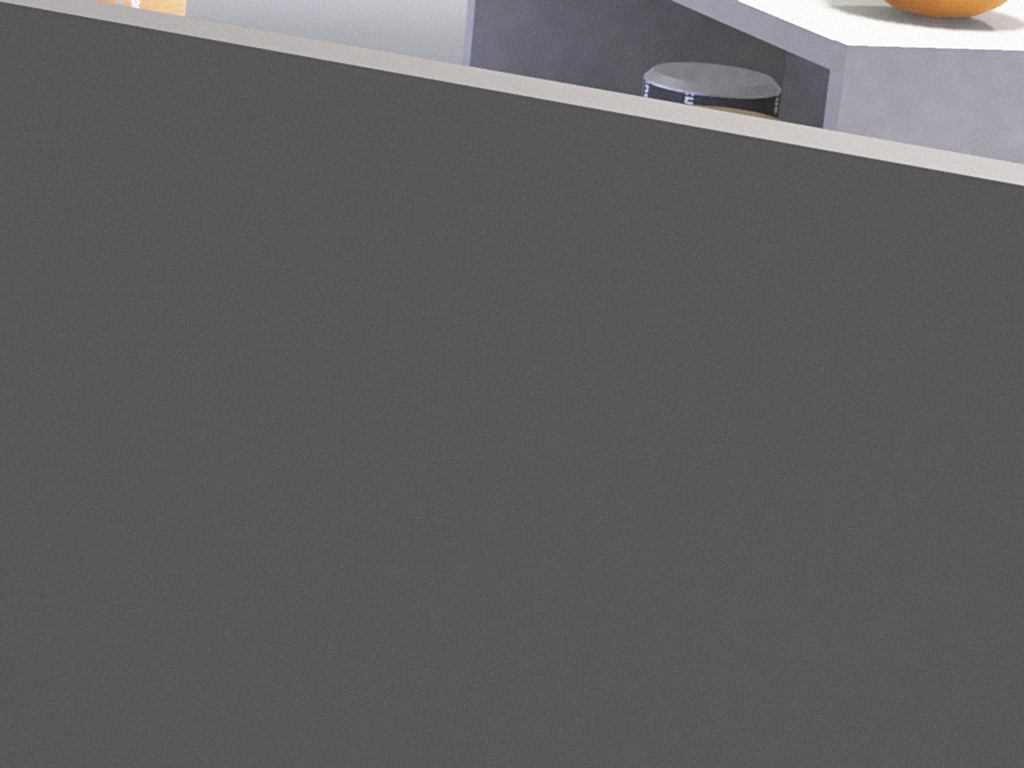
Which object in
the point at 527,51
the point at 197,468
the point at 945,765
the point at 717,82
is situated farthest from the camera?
the point at 527,51

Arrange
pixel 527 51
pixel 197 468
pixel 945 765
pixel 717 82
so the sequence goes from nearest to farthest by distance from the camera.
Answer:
pixel 945 765
pixel 197 468
pixel 717 82
pixel 527 51

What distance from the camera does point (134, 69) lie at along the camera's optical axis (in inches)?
23.52

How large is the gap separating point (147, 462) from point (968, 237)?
0.646ft

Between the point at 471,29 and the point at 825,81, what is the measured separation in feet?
0.60

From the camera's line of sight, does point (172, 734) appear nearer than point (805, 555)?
No

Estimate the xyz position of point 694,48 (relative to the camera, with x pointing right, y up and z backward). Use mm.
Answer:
(94, 173, -1433)

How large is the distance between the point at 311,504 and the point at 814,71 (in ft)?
2.84

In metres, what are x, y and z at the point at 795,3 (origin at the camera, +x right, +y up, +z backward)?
(0.113, 0.152, -1.110)

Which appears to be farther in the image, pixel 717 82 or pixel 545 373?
pixel 717 82

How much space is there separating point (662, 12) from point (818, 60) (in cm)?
38.8

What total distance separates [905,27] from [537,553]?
545 millimetres

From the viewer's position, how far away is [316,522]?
23.71 inches

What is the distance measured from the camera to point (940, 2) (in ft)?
3.56

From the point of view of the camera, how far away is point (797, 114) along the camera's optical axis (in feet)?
4.73

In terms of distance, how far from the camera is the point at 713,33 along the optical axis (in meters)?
1.44

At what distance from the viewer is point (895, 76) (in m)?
1.03

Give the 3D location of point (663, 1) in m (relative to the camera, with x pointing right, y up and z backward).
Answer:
(0.077, 0.195, -1.420)

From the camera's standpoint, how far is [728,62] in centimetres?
144.3

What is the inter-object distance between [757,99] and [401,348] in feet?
2.47

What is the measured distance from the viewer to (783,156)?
53.6 cm

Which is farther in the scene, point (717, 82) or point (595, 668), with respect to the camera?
point (717, 82)

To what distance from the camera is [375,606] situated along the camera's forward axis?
0.60 metres
